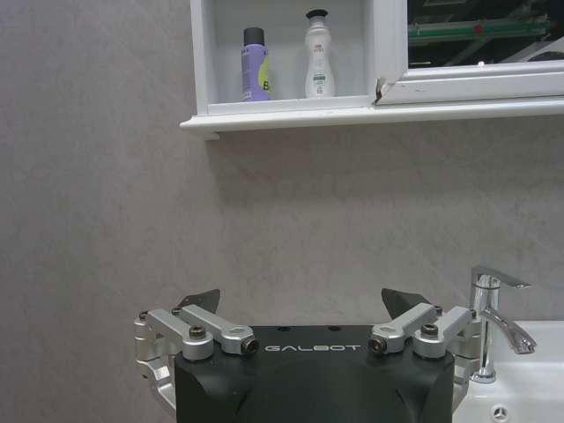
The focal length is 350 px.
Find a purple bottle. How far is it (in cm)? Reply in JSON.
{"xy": [253, 53], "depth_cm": 55.4}
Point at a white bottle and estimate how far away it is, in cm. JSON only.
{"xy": [320, 83], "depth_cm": 56.3}
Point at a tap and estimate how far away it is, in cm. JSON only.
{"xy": [486, 279], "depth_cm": 54.4}
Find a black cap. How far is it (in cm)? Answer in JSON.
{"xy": [253, 35], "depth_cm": 55.4}
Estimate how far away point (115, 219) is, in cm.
68.4
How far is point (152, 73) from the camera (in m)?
0.651
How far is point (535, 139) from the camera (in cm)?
60.6
